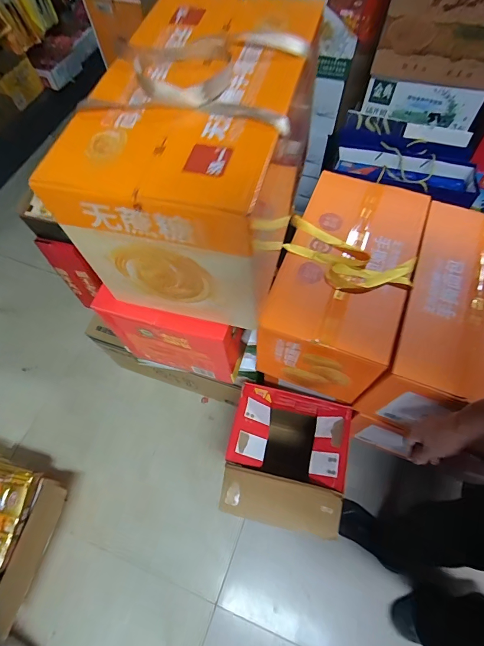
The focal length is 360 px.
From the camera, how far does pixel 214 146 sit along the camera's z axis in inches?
15.03

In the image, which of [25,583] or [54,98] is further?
[54,98]

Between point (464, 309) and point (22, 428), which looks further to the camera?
point (22, 428)

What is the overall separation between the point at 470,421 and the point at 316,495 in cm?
41.4

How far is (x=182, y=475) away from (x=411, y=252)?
98.9cm

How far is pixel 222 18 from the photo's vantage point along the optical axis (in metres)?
0.518

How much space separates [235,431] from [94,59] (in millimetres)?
2331

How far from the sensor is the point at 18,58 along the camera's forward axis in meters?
1.941

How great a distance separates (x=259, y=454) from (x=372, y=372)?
0.382 m

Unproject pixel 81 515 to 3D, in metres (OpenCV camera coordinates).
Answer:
(-0.520, 0.624, 1.174)

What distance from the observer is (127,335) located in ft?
2.319

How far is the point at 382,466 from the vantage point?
3.802ft

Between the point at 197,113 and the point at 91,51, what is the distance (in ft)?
7.552

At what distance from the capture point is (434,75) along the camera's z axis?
889mm

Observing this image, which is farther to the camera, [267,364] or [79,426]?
[79,426]

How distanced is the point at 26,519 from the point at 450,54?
5.416 ft

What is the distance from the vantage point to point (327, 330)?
64.1 cm

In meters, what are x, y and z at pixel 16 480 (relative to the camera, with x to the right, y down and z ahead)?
(-0.658, 0.459, 1.060)

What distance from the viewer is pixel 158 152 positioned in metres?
0.381

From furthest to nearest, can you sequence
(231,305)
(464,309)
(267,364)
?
(267,364) > (464,309) > (231,305)

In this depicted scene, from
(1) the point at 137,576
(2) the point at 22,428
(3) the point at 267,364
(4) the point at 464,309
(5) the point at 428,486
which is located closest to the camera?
(4) the point at 464,309

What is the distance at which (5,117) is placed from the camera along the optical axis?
183.8 cm

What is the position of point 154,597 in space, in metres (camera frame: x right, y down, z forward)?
(-0.271, 0.848, 1.122)
